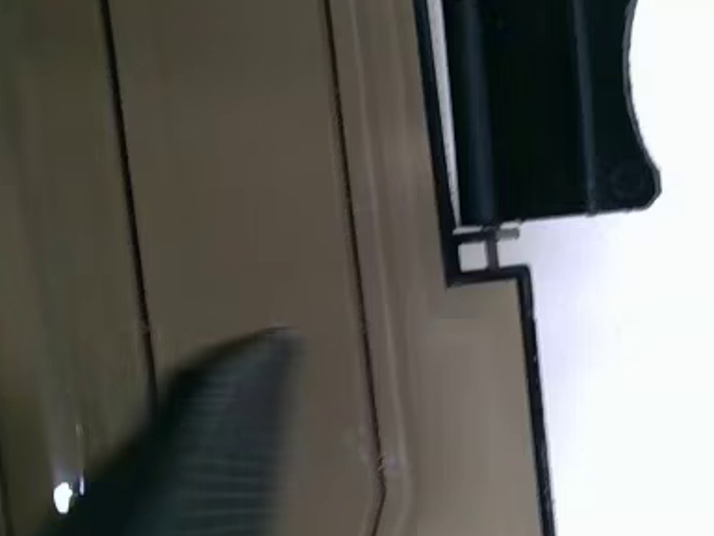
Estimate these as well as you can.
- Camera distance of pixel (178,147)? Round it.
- 0.11 m
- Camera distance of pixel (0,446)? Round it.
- 0.10 m
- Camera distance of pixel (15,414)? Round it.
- 0.10 m
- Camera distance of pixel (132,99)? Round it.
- 0.11 m
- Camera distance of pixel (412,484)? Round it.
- 0.11 m
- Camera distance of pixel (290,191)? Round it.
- 0.11 m
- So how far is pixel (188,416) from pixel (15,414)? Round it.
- 0.04 m
